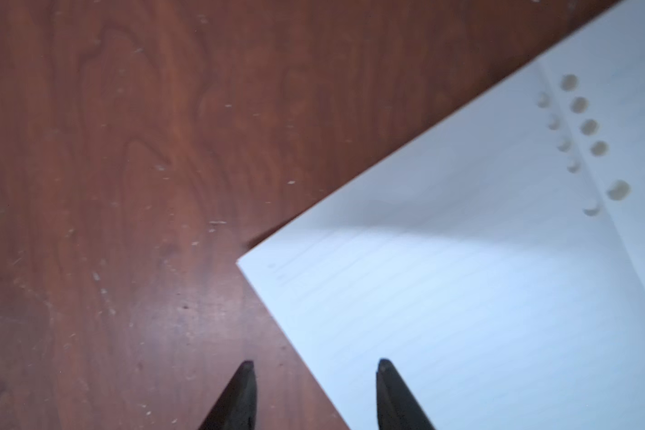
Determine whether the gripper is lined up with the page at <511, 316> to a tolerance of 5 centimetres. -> no
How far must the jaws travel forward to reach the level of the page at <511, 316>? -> ~0.046 metres
